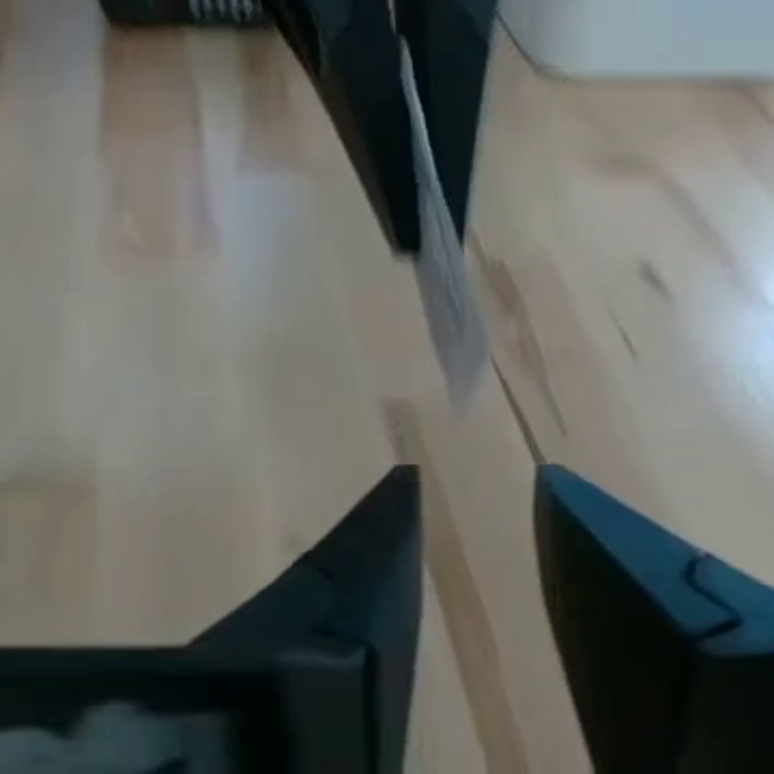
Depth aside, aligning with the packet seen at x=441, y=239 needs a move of 0.3 inches to the left and 1.4 inches up.
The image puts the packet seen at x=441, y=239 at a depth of 4.7 inches.
